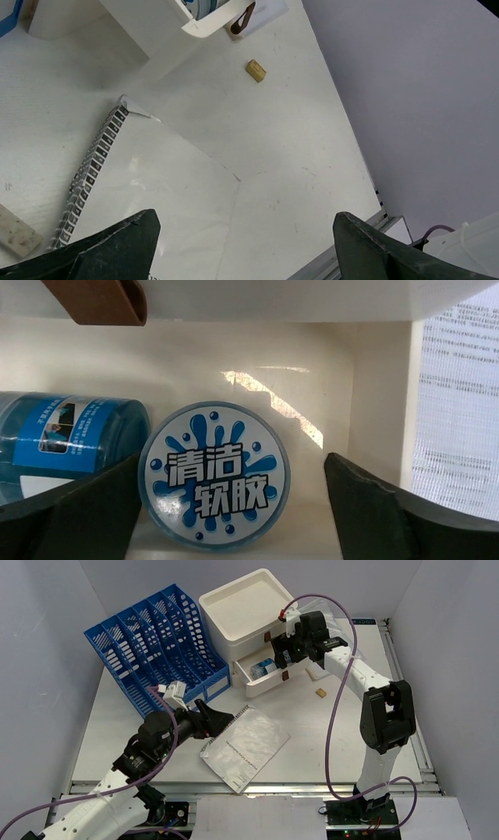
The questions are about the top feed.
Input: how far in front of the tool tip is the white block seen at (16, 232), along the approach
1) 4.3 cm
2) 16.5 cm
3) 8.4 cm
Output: 1
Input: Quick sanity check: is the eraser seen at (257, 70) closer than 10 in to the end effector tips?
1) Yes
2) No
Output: 2
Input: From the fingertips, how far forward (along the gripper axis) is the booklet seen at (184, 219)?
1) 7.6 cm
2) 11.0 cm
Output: 2
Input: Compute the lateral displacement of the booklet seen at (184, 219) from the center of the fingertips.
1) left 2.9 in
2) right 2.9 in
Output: 1
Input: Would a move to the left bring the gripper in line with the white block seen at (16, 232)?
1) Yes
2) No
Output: 1
